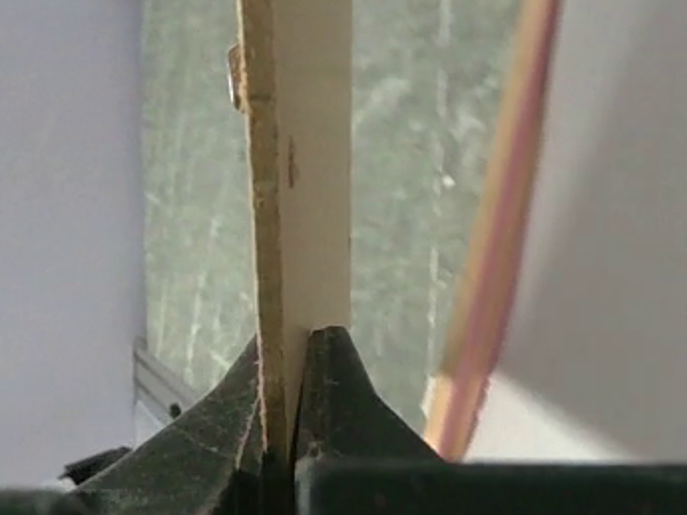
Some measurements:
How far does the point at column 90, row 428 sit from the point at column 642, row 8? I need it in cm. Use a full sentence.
The point at column 90, row 428 lies at a distance from the point at column 642, row 8 of about 81.0 cm.
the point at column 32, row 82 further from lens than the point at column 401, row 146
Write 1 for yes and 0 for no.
1
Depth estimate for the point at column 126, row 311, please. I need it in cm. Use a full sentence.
The camera is separated from the point at column 126, row 311 by 98.4 cm.
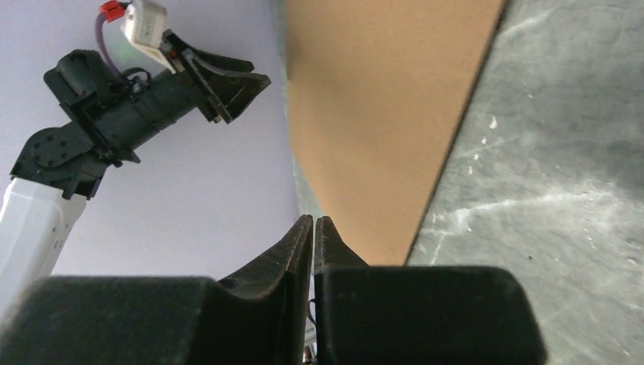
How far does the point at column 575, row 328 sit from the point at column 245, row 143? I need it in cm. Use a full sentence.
The point at column 575, row 328 lies at a distance from the point at column 245, row 143 of about 50.1 cm.
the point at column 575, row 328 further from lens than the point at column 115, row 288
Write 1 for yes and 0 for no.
1
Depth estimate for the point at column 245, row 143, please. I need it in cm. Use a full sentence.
The camera is separated from the point at column 245, row 143 by 55.8 cm.
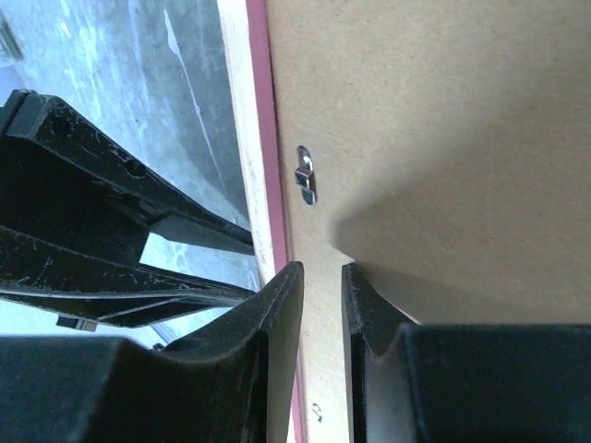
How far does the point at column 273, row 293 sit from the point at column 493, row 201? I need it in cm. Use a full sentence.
The point at column 273, row 293 lies at a distance from the point at column 493, row 201 of about 6.0 cm.
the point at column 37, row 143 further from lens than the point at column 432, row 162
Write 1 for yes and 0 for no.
1
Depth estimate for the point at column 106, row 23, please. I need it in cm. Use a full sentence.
The camera is separated from the point at column 106, row 23 by 26.0 cm.
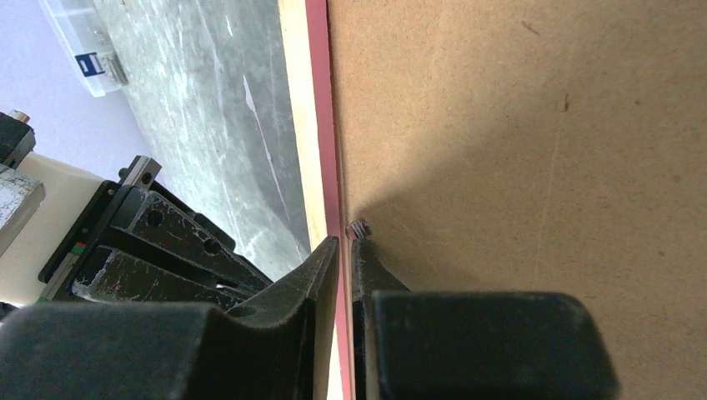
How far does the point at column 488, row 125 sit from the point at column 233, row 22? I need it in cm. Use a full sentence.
The point at column 488, row 125 lies at a distance from the point at column 233, row 22 of about 15.4 cm.
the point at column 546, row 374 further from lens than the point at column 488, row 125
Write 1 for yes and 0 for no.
0
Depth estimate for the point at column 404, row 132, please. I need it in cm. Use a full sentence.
The camera is separated from the point at column 404, row 132 by 10.4 cm.
